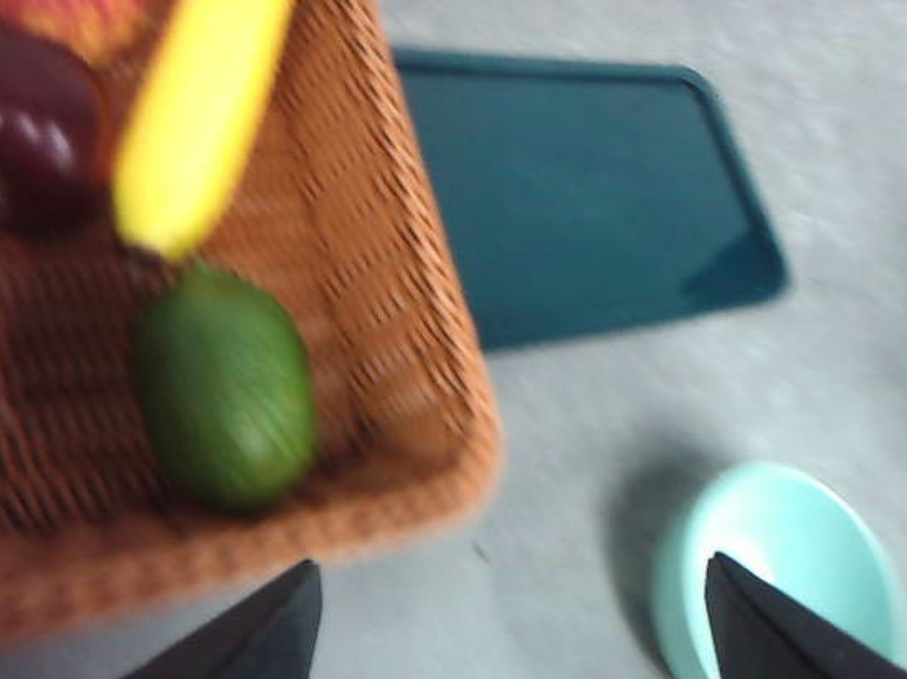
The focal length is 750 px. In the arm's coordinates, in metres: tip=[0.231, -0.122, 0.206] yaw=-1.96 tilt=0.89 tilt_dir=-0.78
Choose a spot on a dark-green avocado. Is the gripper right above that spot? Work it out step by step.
Dark-green avocado: at (227, 387)
Spot straight below the gripper: (307, 677)
Error right in the image ~ -0.046 m
Error up in the image ~ 0.077 m
Image right, in the arm's axes = (cos(yaw), sin(yaw)) = (cos(-1.96), sin(-1.96)) = (-0.379, -0.925)
Image up, in the arm's axes = (-sin(yaw), cos(yaw)) = (0.925, -0.379)
Move = error right * image right + error up * image up = -0.046 * (-0.379, -0.925) + 0.077 * (0.925, -0.379) = (0.089, 0.013) m
Goal = tip + move = (0.231, -0.122) + (0.089, 0.013) = (0.320, -0.109) m
Distance to move = sqrt(0.089**2 + 0.013**2) = 0.090 m
Lined up (within 0.02 m)? 0.090 >= 0.02, so no
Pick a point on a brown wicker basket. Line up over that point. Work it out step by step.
Brown wicker basket: at (397, 339)
Spot straight below the gripper: (307, 677)
Error right in the image ~ 0.012 m
Error up in the image ~ 0.119 m
Image right, in the arm's axes = (cos(yaw), sin(yaw)) = (cos(-1.96), sin(-1.96)) = (-0.379, -0.925)
Image up, in the arm's axes = (-sin(yaw), cos(yaw)) = (0.925, -0.379)
Move = error right * image right + error up * image up = 0.012 * (-0.379, -0.925) + 0.119 * (0.925, -0.379) = (0.106, -0.056) m
Goal = tip + move = (0.231, -0.122) + (0.106, -0.056) = (0.337, -0.178) m
Distance to move = sqrt(0.106**2 + (-0.056)**2) = 0.120 m
Lined up to begin with (within 0.02 m)? 0.120 >= 0.02, so no
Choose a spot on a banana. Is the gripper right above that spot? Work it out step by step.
Banana: at (195, 118)
Spot straight below the gripper: (307, 677)
Error right in the image ~ -0.072 m
Error up in the image ~ 0.182 m
Image right, in the arm's axes = (cos(yaw), sin(yaw)) = (cos(-1.96), sin(-1.96)) = (-0.379, -0.925)
Image up, in the arm's axes = (-sin(yaw), cos(yaw)) = (0.925, -0.379)
Move = error right * image right + error up * image up = -0.072 * (-0.379, -0.925) + 0.182 * (0.925, -0.379) = (0.196, -0.002) m
Goal = tip + move = (0.231, -0.122) + (0.196, -0.002) = (0.427, -0.124) m
Distance to move = sqrt(0.196**2 + (-0.002)**2) = 0.196 m
Lined up (within 0.02 m)? 0.196 >= 0.02, so no
